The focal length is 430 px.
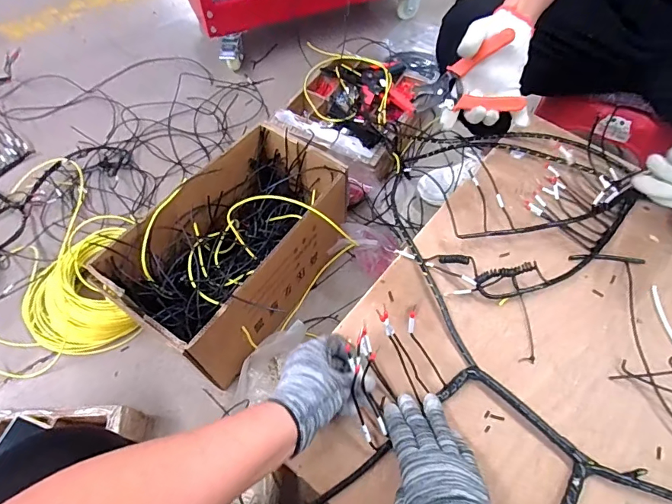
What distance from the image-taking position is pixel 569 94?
86.2cm

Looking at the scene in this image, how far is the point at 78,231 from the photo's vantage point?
0.807 meters

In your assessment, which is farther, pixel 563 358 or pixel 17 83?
pixel 17 83

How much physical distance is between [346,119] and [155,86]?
1.806ft

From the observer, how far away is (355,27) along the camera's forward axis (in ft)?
4.240

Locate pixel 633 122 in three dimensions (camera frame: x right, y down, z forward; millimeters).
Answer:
(567, -246, 823)

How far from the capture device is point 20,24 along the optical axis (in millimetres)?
1296

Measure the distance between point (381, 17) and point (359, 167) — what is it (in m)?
0.679

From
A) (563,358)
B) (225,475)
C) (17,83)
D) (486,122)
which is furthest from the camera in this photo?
(17,83)

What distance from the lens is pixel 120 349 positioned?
0.812 m

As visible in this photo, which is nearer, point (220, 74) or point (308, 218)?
point (308, 218)

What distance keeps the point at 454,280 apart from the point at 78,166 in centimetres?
88.9

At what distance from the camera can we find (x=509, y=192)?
0.641 m

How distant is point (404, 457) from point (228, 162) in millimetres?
555

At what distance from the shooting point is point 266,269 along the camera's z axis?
0.656 m

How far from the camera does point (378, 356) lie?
53.1 cm

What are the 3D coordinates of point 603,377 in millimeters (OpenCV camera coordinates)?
(314, 147, 508)

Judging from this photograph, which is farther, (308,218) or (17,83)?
(17,83)

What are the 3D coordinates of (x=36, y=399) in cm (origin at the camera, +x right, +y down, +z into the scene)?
(-53.9, 26.5, 77.6)

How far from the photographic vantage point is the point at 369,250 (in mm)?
867

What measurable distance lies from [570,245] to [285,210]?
0.491 m

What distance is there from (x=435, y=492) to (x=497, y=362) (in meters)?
0.189

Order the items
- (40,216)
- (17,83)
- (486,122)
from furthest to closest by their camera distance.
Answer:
(17,83) → (40,216) → (486,122)
